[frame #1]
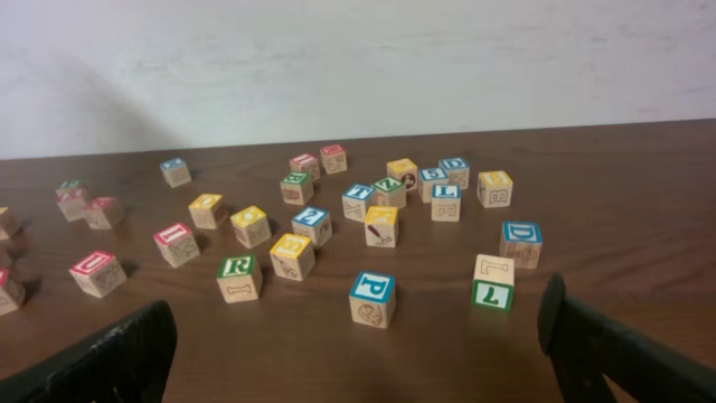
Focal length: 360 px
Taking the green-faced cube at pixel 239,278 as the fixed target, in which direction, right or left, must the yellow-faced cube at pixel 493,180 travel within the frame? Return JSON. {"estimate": "left"}
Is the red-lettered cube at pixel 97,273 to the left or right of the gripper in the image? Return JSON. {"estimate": "left"}
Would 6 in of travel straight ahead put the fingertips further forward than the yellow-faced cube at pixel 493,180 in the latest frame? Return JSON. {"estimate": false}
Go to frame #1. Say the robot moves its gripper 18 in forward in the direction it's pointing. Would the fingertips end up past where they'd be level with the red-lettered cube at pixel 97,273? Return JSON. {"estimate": true}
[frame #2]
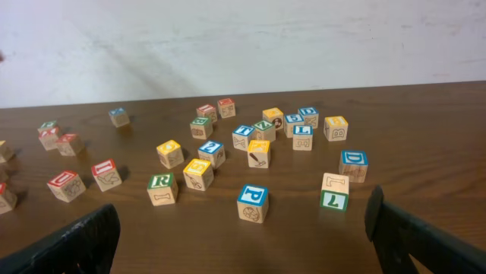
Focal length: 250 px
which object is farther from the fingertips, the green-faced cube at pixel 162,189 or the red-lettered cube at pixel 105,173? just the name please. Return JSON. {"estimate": "red-lettered cube"}
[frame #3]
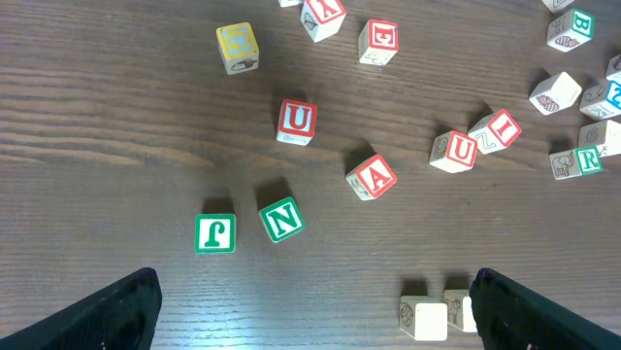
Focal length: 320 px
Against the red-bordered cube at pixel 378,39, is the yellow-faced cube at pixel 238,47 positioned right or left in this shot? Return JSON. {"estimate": "left"}
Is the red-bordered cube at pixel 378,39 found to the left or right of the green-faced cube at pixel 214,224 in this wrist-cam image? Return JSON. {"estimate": "right"}
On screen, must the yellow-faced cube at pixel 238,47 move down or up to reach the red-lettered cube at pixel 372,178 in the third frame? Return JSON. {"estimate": "down"}
